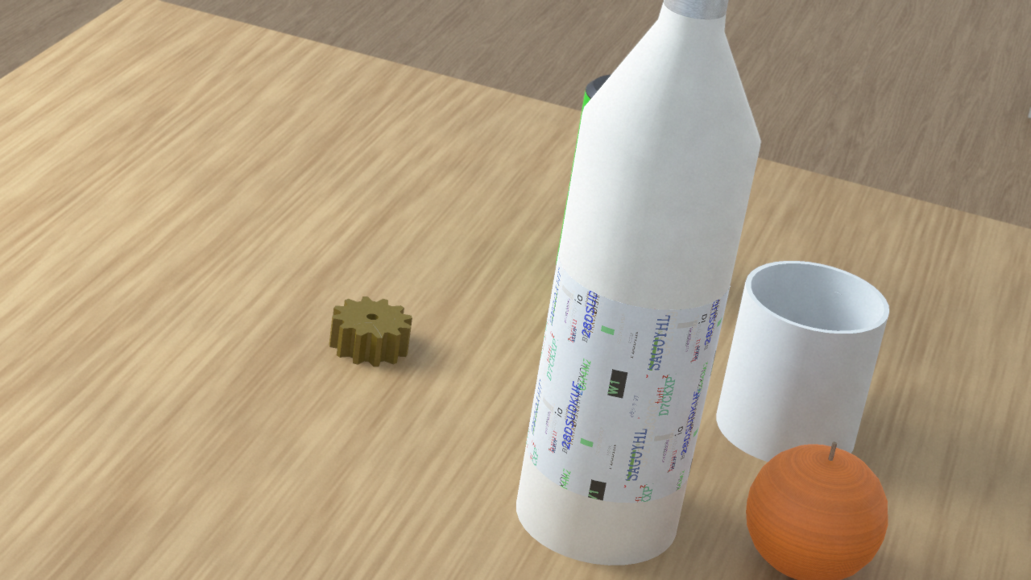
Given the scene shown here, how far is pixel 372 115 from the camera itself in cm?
153.0

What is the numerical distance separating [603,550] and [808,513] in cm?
10.8

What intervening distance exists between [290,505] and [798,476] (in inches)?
10.46

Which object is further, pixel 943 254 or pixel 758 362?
pixel 943 254

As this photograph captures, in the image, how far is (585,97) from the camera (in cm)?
129.2

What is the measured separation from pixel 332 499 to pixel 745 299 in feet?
0.865

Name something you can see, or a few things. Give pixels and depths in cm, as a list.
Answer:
- gear [370,331]: 121.6 cm
- bottle [639,293]: 100.2 cm

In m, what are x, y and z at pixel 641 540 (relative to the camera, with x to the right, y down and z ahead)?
(0.066, 0.130, 1.078)

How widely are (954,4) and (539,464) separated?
3201 mm

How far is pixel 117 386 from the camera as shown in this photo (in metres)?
1.164

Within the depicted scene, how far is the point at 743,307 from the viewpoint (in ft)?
3.875

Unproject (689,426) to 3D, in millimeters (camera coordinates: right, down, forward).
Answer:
(89, 70, 1058)

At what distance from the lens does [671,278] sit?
99.8 cm

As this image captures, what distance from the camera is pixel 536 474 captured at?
107.9 cm

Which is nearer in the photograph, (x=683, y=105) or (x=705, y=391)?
(x=683, y=105)

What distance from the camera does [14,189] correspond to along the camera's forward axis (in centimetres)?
135.1

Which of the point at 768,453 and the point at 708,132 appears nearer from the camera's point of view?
the point at 708,132

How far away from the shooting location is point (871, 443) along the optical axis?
1223 millimetres
